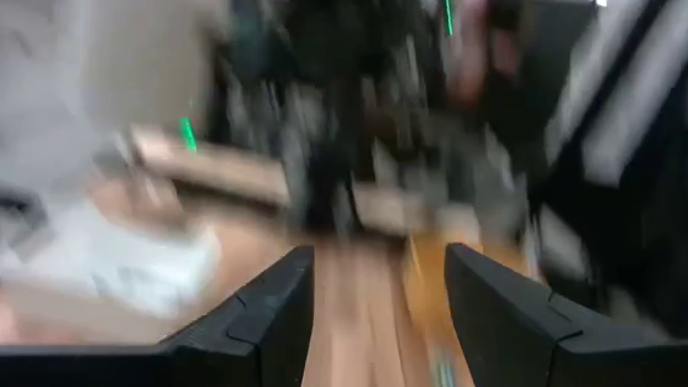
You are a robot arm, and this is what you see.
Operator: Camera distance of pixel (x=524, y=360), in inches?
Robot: 2.7 inches
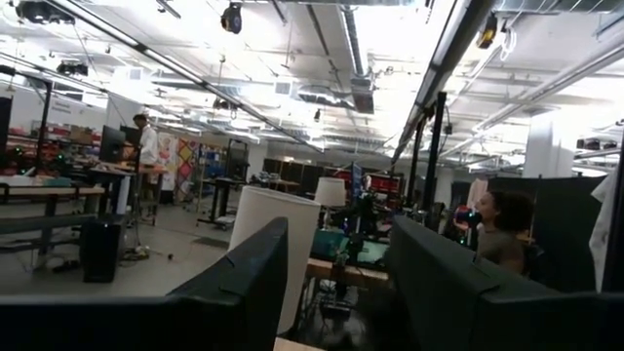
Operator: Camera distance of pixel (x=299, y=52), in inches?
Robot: 171.4 inches
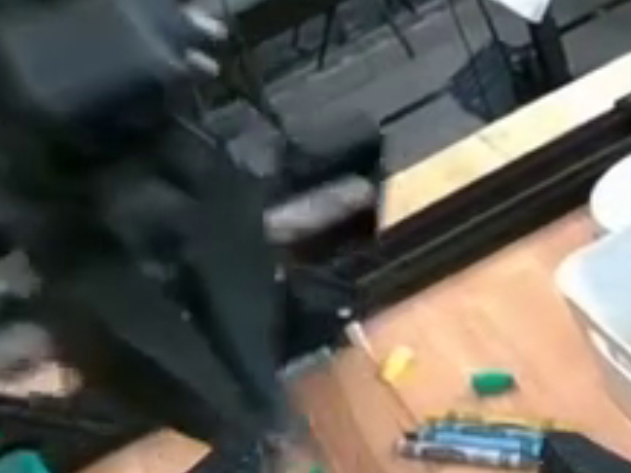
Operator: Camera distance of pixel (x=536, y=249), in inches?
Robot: 26.2 inches
